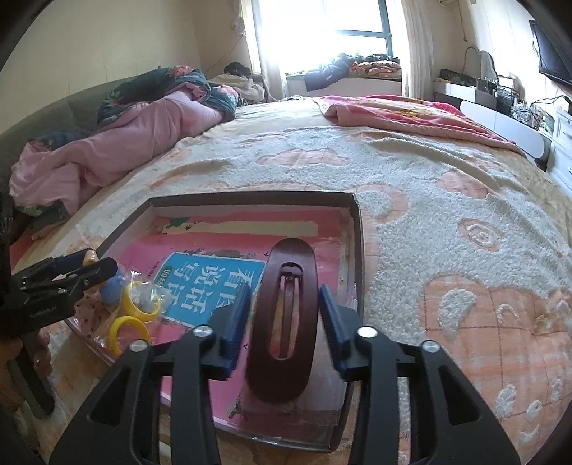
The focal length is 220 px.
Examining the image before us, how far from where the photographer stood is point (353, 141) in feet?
1.514

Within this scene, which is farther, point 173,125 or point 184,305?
point 173,125

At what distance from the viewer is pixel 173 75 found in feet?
3.053

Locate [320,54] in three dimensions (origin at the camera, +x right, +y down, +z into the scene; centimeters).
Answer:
(45.4, -233.4, 216.1)

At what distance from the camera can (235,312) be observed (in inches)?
3.63

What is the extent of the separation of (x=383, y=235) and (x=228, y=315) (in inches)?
7.48

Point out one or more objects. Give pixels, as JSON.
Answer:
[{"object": "brown oval hair clip", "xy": [283, 323]}]

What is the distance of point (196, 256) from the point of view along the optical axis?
232mm

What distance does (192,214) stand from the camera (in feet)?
0.974

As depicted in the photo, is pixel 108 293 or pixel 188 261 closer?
pixel 108 293

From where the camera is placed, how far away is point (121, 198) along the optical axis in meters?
0.426

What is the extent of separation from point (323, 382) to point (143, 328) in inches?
5.45

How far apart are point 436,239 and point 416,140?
1.138 ft

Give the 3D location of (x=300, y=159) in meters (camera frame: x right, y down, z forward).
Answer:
(0.028, -0.141, 0.413)

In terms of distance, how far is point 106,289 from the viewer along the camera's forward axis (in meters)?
0.144

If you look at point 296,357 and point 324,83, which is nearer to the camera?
point 296,357

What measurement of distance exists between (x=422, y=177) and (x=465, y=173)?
0.368 feet

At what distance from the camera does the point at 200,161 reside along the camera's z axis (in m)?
0.470
